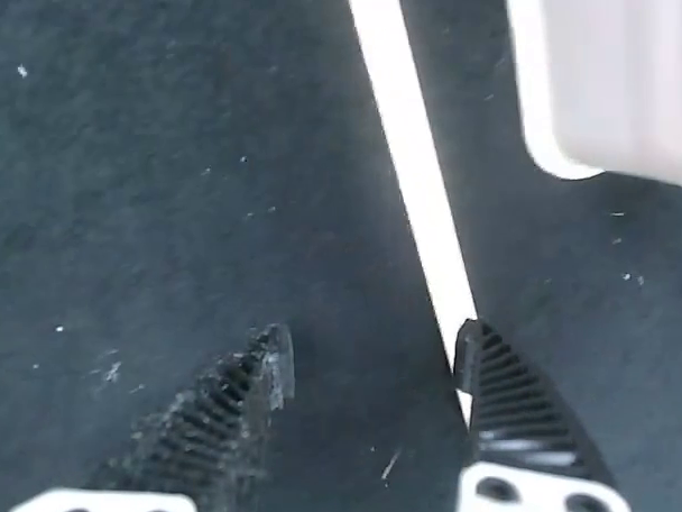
quick q: the loose chopstick at [409, 171] under 30 centimeters from the cam? Answer yes or no. Answer: yes
quick q: the spot at [525, 49] under 20 centimeters from the cam? Answer yes or no. Answer: yes
quick q: the spot at [111, 491] under 4 centimeters from the cam? Answer yes or no. Answer: no
quick q: the spot at [426, 116] under 7 centimeters from the cam? Answer yes or no. Answer: no
quick q: the spot at [168, 215] under 6 centimeters from the cam? Answer yes or no. Answer: no
quick q: the spot at [71, 254] under 5.4 centimeters from the cam? Answer yes or no. Answer: no
Give the depth of the spot at [56, 317] relative to the camera. In centimeters, please. Answer in a sentence. Answer: The spot at [56, 317] is at a depth of 12.4 centimeters.
